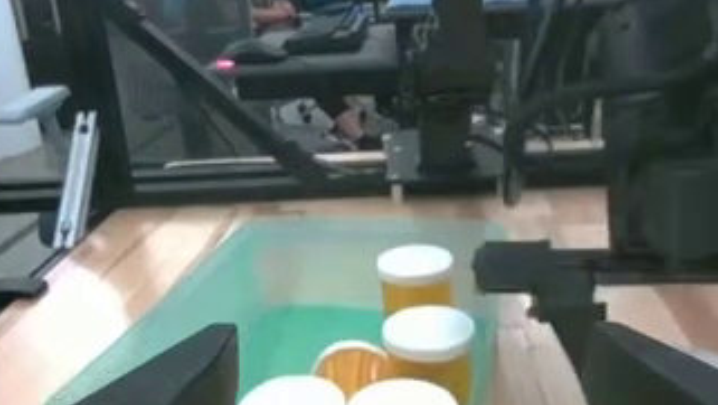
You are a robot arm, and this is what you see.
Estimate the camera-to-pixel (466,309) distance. 452 millimetres
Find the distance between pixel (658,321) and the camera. 477 millimetres
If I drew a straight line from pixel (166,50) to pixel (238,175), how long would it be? 159 millimetres
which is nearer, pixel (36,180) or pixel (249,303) pixel (249,303)
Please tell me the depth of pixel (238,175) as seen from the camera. 815 millimetres
